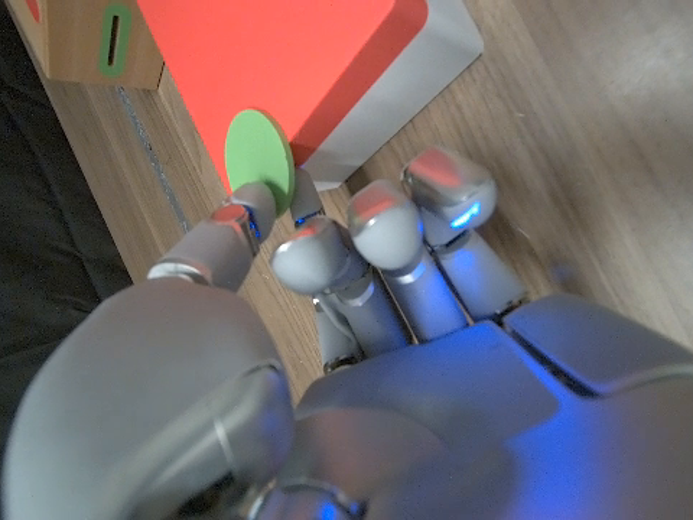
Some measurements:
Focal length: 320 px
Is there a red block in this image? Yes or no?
yes
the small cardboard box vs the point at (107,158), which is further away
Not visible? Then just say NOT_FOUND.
the point at (107,158)
